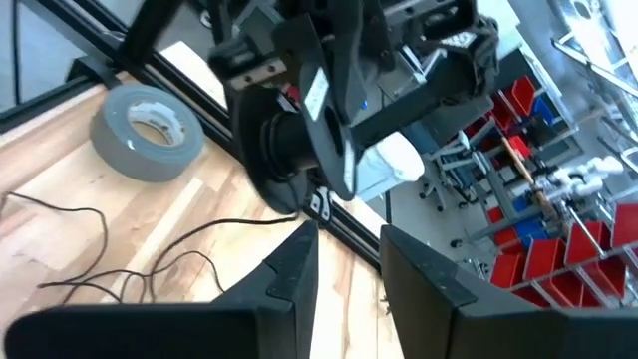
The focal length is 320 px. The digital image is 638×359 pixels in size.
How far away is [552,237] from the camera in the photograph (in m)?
2.908

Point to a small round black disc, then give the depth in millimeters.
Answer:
[329, 110], 170 millimeters

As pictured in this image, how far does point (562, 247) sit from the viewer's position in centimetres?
271.7

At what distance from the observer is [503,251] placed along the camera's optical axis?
3.086 metres

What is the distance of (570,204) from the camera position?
2.998 meters

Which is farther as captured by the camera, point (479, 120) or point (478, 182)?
point (478, 182)

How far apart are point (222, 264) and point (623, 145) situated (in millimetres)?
5524

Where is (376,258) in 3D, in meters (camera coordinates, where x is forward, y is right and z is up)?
(0.718, 0.125, -0.173)

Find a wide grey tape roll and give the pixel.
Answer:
[150,130]

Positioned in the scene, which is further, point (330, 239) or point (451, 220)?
point (451, 220)

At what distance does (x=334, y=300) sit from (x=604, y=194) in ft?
11.282

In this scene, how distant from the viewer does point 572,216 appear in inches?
108.04

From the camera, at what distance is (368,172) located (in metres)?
1.849

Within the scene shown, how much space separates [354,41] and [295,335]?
0.555 feet

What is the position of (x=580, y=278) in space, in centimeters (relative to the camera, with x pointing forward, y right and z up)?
(259.0, 211.4, -79.2)

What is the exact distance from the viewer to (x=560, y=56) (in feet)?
13.892

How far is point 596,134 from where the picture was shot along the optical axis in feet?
14.058

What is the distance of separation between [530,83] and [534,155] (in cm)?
90.0

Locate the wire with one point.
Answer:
[228, 221]

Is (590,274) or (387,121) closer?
(387,121)
